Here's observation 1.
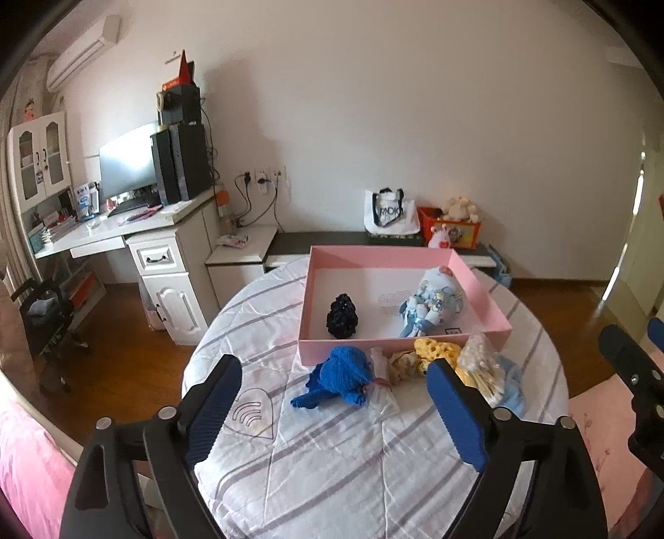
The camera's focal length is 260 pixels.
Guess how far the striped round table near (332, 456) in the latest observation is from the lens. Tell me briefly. 9.9 inches, roughly.
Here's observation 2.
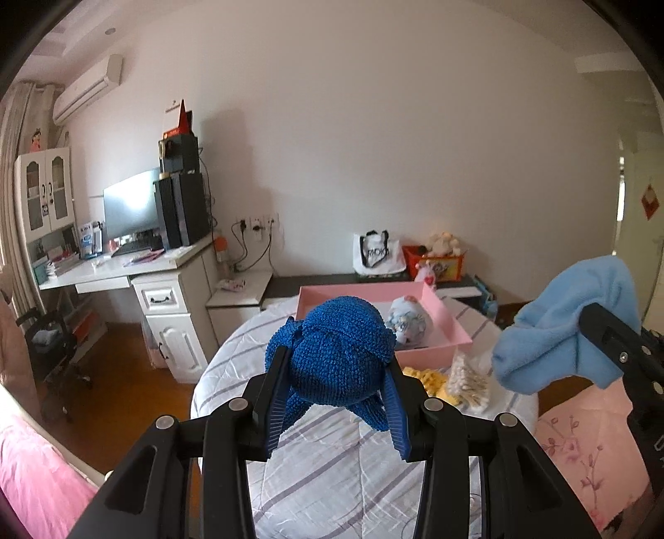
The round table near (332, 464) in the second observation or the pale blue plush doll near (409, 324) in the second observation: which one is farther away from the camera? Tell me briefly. The pale blue plush doll.
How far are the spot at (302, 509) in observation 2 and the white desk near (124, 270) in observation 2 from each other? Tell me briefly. Approximately 56.7 inches.
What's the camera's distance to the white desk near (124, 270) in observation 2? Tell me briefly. About 41.9 inches.
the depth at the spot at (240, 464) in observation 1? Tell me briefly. It's about 9.2 inches away.
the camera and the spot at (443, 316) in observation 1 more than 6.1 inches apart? yep
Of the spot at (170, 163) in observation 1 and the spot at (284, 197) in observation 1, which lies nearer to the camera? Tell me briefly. That's the spot at (170, 163) in observation 1.
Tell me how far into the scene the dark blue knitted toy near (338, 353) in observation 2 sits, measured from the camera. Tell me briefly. Its depth is about 4.2 inches.
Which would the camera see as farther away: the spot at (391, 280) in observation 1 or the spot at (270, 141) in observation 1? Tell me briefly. The farther one is the spot at (270, 141) in observation 1.
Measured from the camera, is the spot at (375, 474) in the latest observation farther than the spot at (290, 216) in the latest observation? nope
